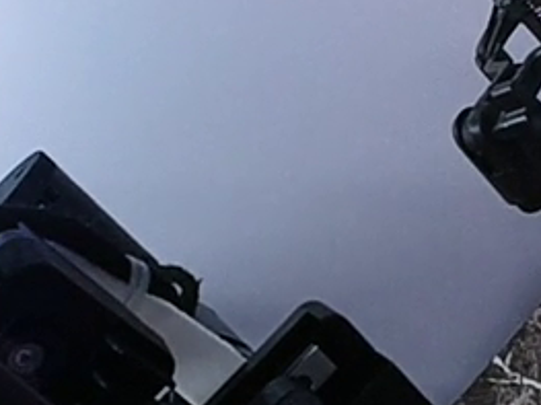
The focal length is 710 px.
What is the distance between the spot at pixel [439, 64] and the spot at pixel [375, 397], measured point to point in inches?
19.5 inches
Find the real distance, not the image one, between the spot at pixel [31, 5] and the spot at pixel [484, 366]. In inches, please.
22.1 inches
Can you tell if the spot at pixel [31, 5] is more than 9 inches away from the camera? (yes/no)
Yes
What's the distance between the spot at pixel [256, 19] and the spot at pixel [344, 48] in inches?
3.2 inches
From this vantage point, how far off is the spot at pixel [375, 397] in inches?
6.8 inches
How far is the spot at pixel [256, 19] from me, looking through this camera in inches?
23.3 inches
How far is the spot at pixel [484, 366] from me, looking through this camera in inches?
27.4 inches
Give the depth of the spot at pixel [344, 48] relative to the camera. In inches, please.
23.8 inches
